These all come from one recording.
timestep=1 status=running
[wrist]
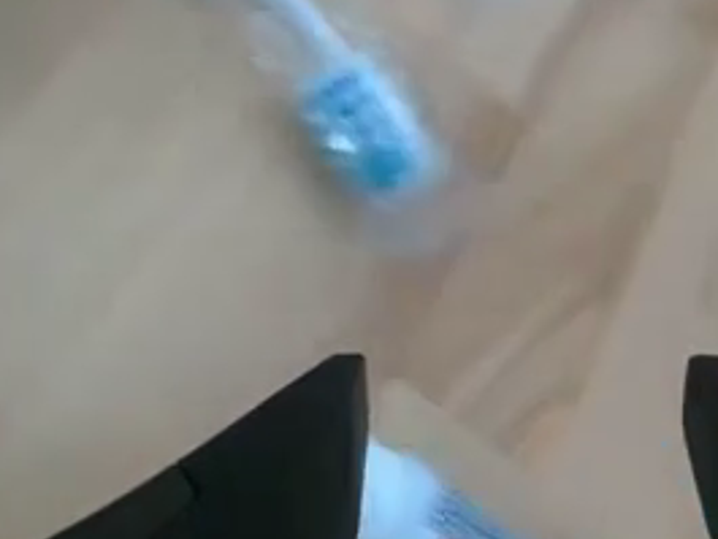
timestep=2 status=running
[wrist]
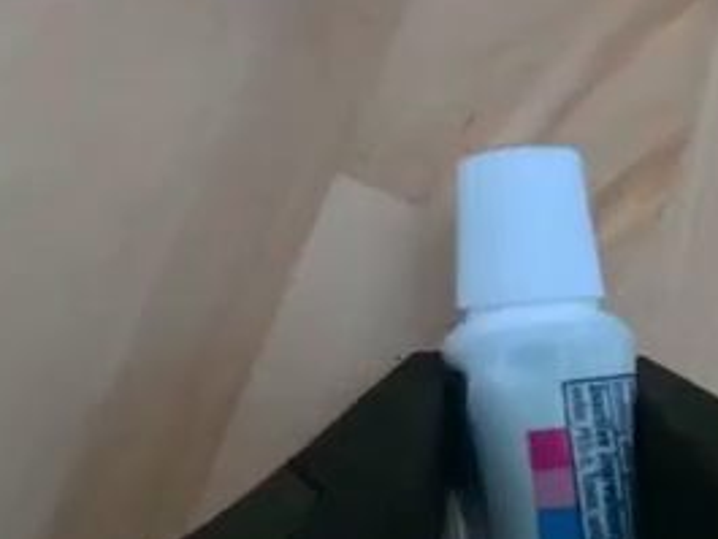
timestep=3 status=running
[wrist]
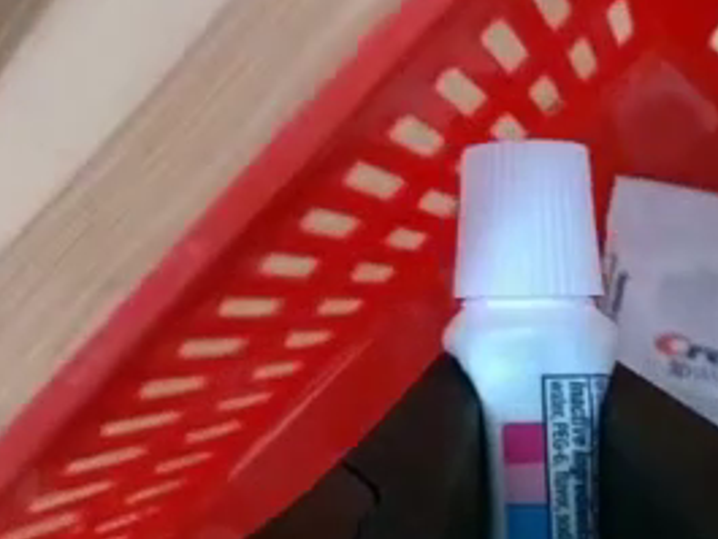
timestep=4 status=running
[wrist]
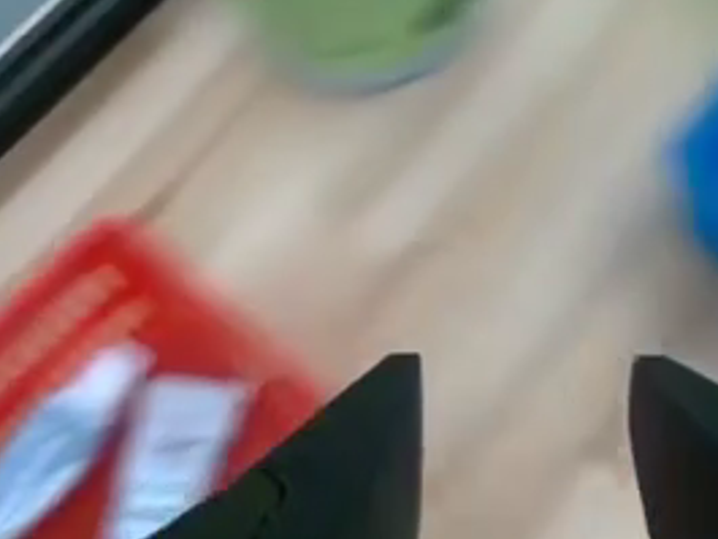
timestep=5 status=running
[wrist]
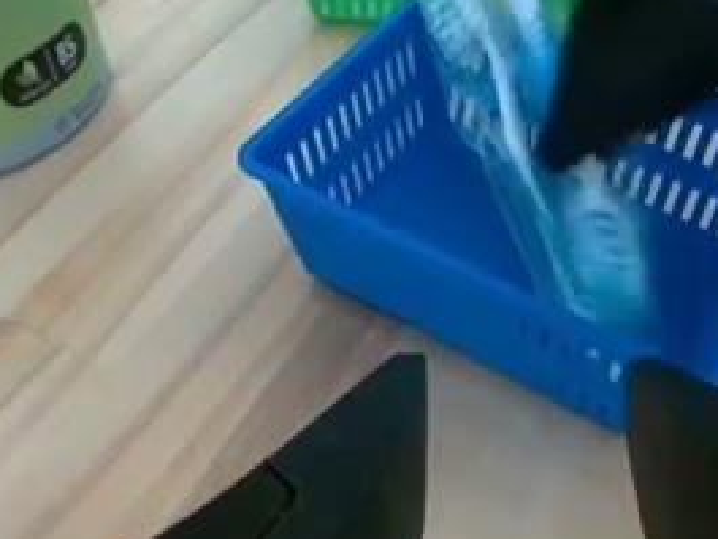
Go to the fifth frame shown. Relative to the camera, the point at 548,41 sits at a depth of 280 mm.
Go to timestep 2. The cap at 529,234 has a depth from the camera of 96 mm.
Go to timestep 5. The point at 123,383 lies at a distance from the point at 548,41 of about 174 mm.
